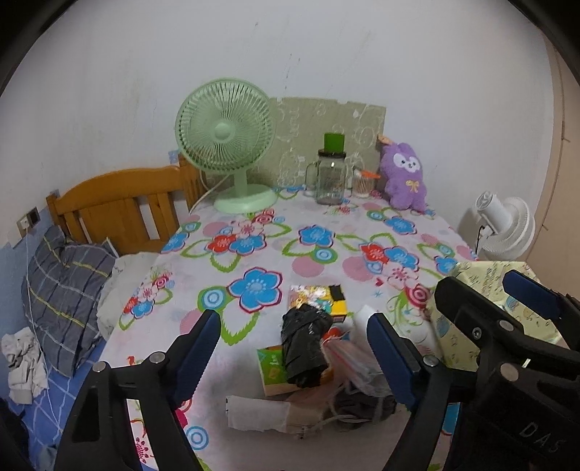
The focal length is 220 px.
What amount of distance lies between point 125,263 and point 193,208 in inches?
11.19

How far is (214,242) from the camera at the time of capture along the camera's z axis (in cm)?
43.5

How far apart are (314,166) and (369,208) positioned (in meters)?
0.214

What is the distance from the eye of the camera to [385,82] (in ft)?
1.577

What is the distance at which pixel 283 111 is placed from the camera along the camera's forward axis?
0.550m

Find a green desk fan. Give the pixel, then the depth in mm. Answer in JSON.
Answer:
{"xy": [227, 145], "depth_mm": 399}

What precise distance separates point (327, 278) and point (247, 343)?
0.162 meters

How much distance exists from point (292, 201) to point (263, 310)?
370 mm

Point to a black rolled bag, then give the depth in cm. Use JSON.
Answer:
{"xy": [304, 344], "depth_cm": 19.4}

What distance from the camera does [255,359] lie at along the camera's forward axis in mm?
239

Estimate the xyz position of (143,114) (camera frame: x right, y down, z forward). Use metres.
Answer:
(-0.487, -0.455, 0.501)

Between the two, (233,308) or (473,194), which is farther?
(473,194)

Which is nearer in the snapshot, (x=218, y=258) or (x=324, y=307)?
(x=324, y=307)

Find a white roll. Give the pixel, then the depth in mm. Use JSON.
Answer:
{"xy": [254, 413], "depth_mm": 169}

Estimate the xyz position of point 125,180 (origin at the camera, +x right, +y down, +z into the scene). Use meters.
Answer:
(-0.598, -0.259, 0.602)

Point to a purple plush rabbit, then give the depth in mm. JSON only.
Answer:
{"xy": [404, 178], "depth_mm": 543}

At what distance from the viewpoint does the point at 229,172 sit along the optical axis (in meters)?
0.467

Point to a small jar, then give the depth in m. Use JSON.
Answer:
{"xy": [362, 183], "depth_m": 0.599}

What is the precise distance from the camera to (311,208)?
558 mm

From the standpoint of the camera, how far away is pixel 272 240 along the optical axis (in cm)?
44.1

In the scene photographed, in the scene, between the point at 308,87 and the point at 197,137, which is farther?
the point at 308,87

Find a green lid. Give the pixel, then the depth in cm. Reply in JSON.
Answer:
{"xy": [334, 143], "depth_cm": 49.2}

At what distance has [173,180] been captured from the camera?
61.9cm
